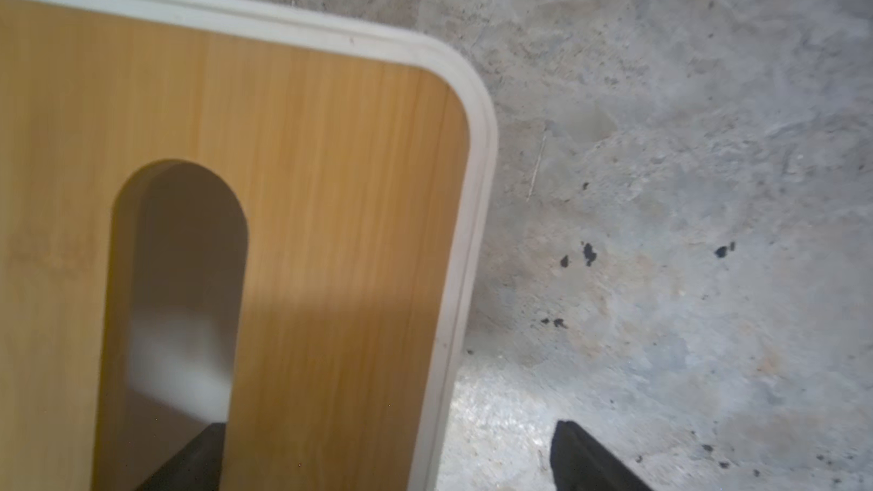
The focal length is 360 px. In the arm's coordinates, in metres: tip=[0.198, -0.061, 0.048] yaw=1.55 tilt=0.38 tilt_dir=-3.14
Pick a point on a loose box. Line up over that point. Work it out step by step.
Loose box: at (342, 203)
Spot straight below the gripper: (395, 433)
Error right in the image: about -0.010 m
Error up in the image: about 0.057 m
Image right, in the arm's axes = (cos(yaw), sin(yaw)) = (cos(1.55), sin(1.55)) = (0.021, 1.000)
Image up, in the arm's axes = (-sin(yaw), cos(yaw)) = (-1.000, 0.021)
Move = error right * image right + error up * image up = -0.010 * (0.021, 1.000) + 0.057 * (-1.000, 0.021) = (-0.057, -0.009) m
Goal = tip + move = (0.198, -0.061) + (-0.057, -0.009) = (0.141, -0.070) m
Length of the move = sqrt((-0.057)^2 + (-0.009)^2) = 0.058 m
Already lined up (within 0.02 m)? 0.058 >= 0.02, so no
